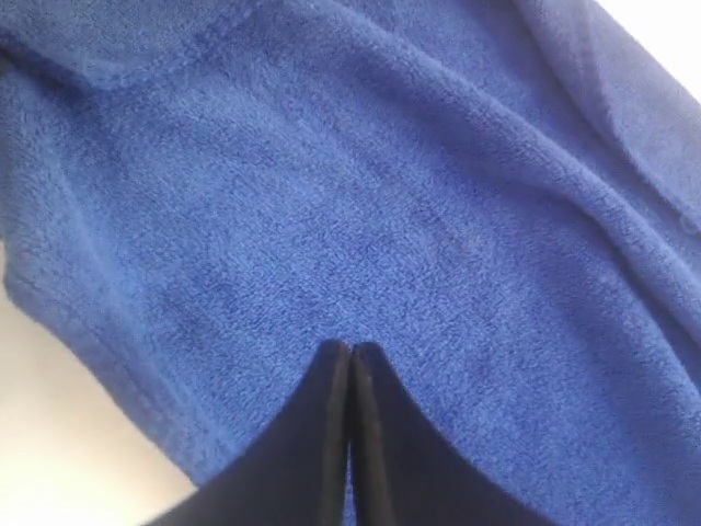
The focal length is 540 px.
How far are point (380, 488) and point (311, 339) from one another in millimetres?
98

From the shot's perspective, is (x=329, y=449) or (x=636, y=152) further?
(x=636, y=152)

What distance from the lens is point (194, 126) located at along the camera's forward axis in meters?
0.171

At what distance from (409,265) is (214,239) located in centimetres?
6.2

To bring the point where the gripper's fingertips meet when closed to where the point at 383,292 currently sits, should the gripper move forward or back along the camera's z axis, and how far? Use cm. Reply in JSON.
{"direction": "forward", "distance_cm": 5.0}

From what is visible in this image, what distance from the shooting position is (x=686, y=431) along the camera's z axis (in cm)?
17.4

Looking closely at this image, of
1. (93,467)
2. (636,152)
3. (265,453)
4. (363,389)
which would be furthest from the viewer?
(636,152)

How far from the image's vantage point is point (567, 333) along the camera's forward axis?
17.9 centimetres

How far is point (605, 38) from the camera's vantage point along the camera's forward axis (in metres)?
0.201

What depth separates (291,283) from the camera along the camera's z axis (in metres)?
0.166

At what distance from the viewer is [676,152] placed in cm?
19.8

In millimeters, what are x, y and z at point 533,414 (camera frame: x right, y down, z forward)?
(58, 56, 172)

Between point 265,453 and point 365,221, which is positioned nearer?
point 265,453

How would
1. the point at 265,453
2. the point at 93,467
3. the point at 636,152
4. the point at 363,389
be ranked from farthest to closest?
the point at 636,152, the point at 93,467, the point at 363,389, the point at 265,453

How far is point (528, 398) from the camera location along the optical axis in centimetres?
17.3

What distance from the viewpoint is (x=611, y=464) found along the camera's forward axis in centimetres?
17.3

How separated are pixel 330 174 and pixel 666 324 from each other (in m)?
0.125

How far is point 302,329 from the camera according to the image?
163mm

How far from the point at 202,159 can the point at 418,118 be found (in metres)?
0.073

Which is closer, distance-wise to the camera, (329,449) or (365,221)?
(329,449)

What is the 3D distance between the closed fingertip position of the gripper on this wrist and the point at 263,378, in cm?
4.5

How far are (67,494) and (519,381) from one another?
135 mm

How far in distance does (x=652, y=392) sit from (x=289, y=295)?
0.121 m

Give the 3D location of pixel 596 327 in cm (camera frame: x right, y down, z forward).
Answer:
(8.2, 2.9, 18.0)

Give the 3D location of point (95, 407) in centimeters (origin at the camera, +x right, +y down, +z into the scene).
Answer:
(-7.1, 4.7, 15.2)

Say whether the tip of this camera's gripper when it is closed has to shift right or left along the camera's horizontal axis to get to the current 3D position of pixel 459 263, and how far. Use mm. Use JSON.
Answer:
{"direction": "right", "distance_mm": 37}

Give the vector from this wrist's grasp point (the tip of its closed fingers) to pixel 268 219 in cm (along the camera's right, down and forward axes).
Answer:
(-2.5, -3.8, 4.9)
